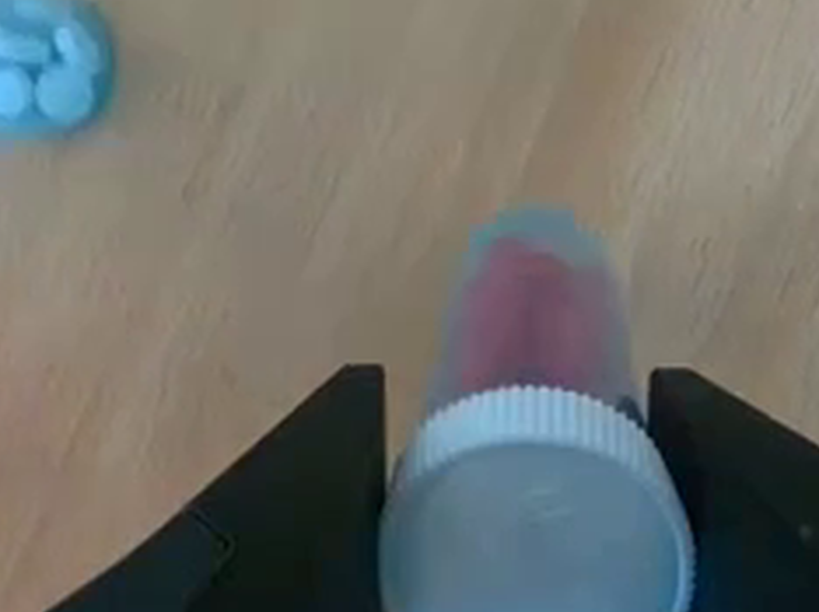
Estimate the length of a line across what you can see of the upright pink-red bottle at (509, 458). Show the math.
Actual size ~ 2.0 cm
Endpoints: (400, 458), (659, 458)
Size in the image = 659 - 400 = 259 px
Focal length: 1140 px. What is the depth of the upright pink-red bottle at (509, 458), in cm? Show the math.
Depth = focal length * actual size / size in the image = 1140 * 2.0 / 259 = 8.8 cm
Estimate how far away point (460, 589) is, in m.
0.09
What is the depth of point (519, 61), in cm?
16.4
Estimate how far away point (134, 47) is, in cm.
17.0
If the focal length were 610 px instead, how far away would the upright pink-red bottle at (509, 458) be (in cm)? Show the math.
Depth = focal length * actual size / size in the image = 610 * 2.0 / 259 = 4.7 cm
